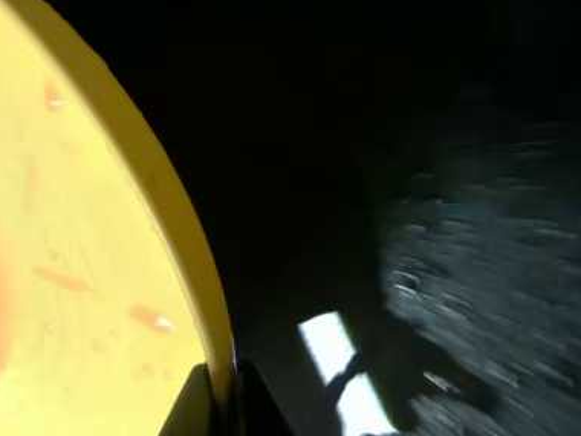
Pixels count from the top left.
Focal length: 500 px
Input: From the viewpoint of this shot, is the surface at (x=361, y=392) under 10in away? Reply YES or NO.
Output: YES.
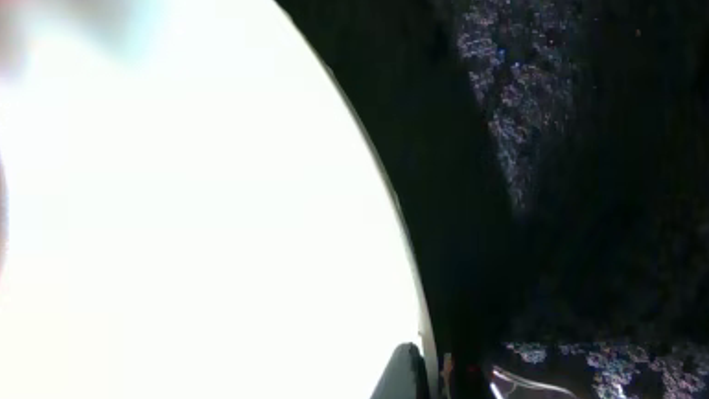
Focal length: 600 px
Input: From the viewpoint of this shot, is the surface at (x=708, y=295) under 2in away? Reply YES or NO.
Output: NO.
